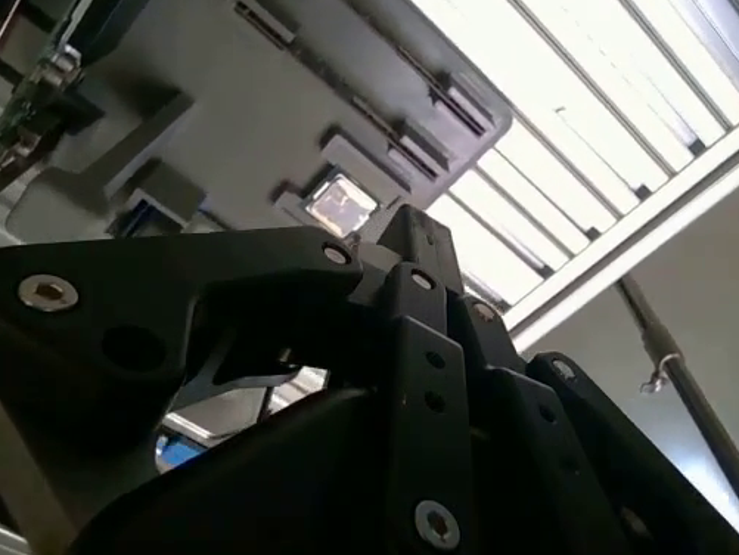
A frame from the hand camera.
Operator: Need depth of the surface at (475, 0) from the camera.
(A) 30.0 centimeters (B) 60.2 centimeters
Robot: A
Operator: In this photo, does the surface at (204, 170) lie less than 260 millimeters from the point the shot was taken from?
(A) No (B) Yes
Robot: A
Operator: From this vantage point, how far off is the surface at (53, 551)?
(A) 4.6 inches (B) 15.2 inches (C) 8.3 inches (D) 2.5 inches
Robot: D
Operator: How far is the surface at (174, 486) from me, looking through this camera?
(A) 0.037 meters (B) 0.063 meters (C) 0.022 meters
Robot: B
